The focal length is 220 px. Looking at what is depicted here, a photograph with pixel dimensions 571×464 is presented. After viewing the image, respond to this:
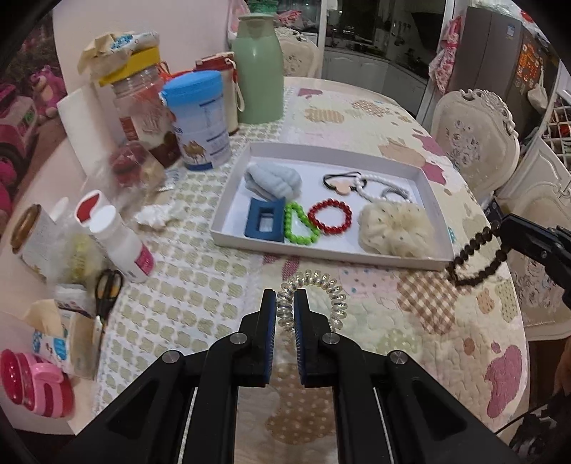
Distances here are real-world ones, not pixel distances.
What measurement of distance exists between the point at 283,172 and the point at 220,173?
0.132 m

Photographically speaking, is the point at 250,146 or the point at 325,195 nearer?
the point at 325,195

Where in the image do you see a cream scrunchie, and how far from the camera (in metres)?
(396,230), 0.261 metres

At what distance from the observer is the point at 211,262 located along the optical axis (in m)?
0.272

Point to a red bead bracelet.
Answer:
(330, 216)

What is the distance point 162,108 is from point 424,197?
50.9 cm

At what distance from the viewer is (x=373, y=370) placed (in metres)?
0.064

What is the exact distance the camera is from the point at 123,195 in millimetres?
292

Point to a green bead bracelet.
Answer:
[300,225]

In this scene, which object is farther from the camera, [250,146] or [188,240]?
[250,146]

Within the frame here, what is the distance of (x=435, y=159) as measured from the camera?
0.443m

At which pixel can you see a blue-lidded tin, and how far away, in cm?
[200,121], 29.7 cm

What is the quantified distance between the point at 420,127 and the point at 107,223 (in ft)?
2.634

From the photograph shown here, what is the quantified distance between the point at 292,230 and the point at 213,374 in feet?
0.819

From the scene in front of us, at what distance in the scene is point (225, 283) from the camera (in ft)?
0.843

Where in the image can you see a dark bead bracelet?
(475,261)

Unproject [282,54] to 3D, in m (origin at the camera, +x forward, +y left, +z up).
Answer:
(0.378, 0.009, 0.433)

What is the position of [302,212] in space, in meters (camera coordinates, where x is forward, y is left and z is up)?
(0.308, -0.023, 0.039)

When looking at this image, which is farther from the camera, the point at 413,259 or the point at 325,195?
the point at 325,195

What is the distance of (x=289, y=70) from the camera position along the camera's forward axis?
3.731 feet

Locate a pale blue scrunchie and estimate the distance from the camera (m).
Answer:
(275, 180), 0.304 m

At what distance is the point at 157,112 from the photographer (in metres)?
0.298

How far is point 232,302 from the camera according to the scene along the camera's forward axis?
0.798 feet
